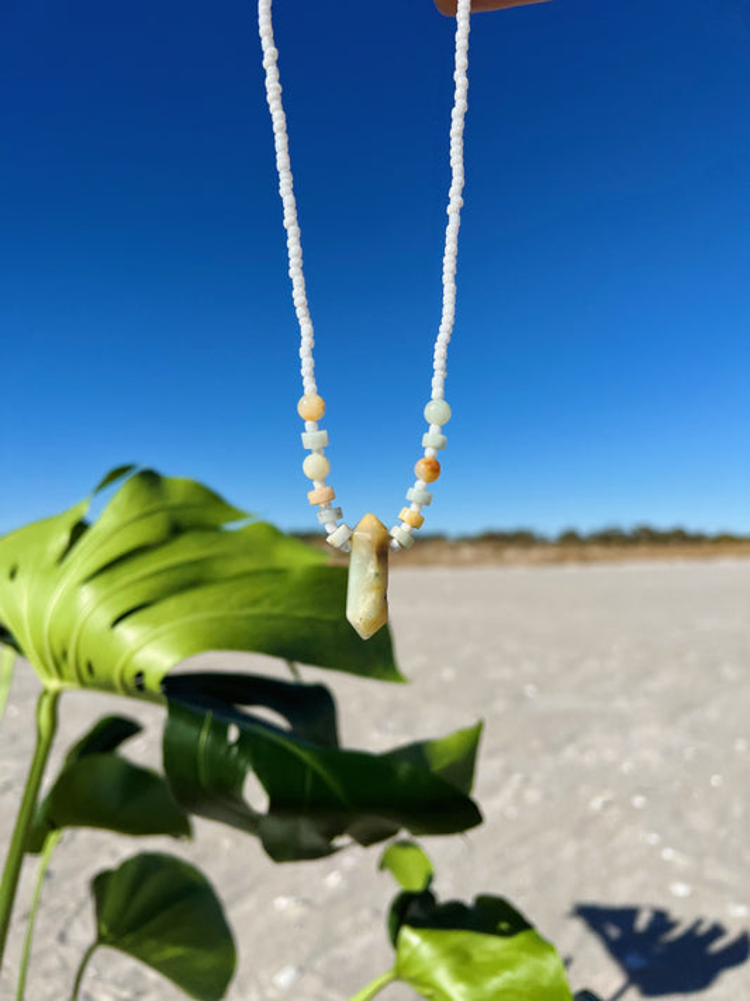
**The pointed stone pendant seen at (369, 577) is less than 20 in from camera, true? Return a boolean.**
True

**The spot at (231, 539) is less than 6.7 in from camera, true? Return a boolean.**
False

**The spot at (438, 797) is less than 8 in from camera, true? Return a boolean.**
False

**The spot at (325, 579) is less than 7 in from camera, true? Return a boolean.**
False

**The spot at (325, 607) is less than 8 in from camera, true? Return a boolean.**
False

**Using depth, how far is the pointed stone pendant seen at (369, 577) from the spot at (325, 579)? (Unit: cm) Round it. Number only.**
7

